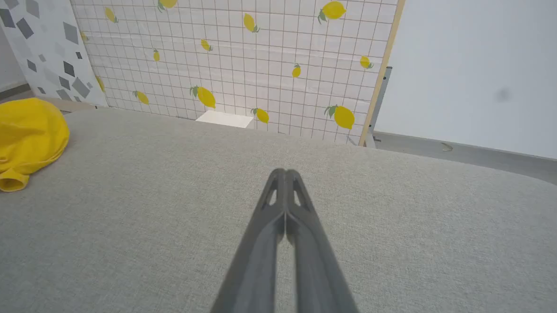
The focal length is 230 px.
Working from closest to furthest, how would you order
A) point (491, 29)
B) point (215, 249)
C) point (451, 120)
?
1. point (215, 249)
2. point (491, 29)
3. point (451, 120)

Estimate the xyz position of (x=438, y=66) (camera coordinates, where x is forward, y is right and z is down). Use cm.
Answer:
(90.7, 63.4, -35.7)

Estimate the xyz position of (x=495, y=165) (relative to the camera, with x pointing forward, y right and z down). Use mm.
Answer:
(1066, 1019, 44)

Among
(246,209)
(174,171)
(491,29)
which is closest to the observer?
(246,209)

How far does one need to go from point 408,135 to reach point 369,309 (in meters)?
1.063

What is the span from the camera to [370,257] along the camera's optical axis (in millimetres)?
242

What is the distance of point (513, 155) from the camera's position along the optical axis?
3.372ft

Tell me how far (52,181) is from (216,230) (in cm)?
25.6

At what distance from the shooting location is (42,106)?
35.4 cm

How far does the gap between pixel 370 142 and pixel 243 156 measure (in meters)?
0.796

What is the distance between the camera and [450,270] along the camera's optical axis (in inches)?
9.30

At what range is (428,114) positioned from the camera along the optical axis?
1018 millimetres

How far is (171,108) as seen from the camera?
1091 mm

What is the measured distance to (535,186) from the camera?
0.376 metres

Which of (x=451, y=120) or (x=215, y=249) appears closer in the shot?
(x=215, y=249)

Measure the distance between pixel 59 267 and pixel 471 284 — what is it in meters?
0.406

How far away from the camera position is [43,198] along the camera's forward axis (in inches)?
11.25

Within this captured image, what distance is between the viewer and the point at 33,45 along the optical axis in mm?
1058

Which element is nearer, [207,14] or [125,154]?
[125,154]

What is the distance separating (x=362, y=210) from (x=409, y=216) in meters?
0.060

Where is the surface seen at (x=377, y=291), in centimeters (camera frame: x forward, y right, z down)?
(21.5, 9.2, 12.5)

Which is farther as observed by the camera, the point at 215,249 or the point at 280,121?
the point at 280,121

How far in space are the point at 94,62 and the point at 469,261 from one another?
1.441 metres
